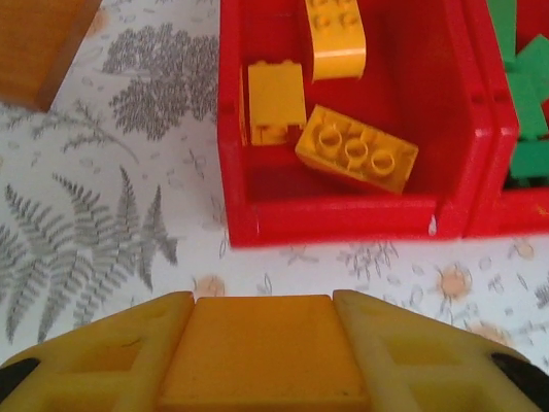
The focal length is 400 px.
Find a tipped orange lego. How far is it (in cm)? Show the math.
Position in the image: (276, 102)
Edge pixels: (275, 63), (278, 144)
Span in the image = √((278 − 275)² + (144 − 63)²) = 81 px
Physical span ≈ 4.9 cm
Distance = focal length × physical span / span in the image = 400 × 4.9 / 81 = 24.2 cm
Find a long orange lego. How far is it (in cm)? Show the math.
Position in the image: (356, 149)
Edge pixels: (303, 131), (409, 174)
Span in the image = √((409 − 303)² + (174 − 131)²) = 114 px
Physical span ≈ 6.5 cm
Distance = focal length × physical span / span in the image = 400 × 6.5 / 114 = 22.8 cm
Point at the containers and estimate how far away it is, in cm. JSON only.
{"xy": [336, 218], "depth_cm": 20.2}
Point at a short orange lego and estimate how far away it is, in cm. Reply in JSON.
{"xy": [335, 33], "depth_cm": 23.7}
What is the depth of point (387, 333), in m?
0.070
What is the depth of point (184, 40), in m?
0.286
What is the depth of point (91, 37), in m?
0.288
